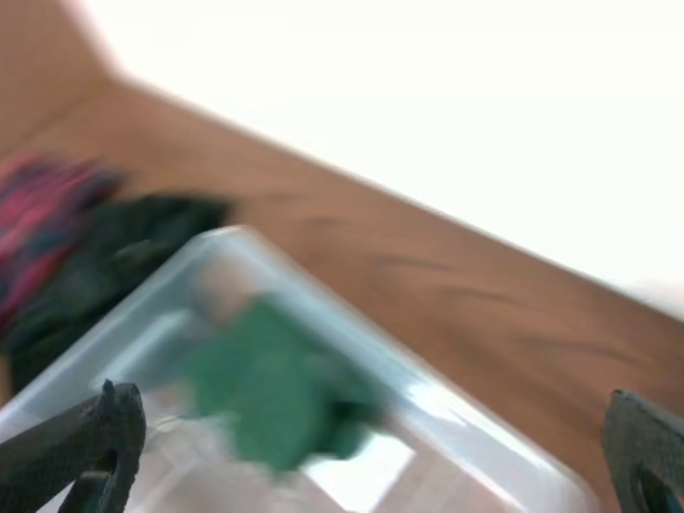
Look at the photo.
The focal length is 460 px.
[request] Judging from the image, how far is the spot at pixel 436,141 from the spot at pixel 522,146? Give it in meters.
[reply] 0.096 meters
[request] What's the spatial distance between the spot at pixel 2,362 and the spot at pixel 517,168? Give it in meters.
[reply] 0.633 meters
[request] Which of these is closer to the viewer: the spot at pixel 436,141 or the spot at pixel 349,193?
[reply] the spot at pixel 436,141
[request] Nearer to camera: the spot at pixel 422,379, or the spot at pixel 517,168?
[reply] the spot at pixel 422,379
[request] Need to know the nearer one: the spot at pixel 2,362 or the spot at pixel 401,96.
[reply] the spot at pixel 401,96
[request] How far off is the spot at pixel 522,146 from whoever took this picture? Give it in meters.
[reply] 0.399 meters
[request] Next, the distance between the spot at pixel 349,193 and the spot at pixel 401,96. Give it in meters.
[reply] 0.217 meters
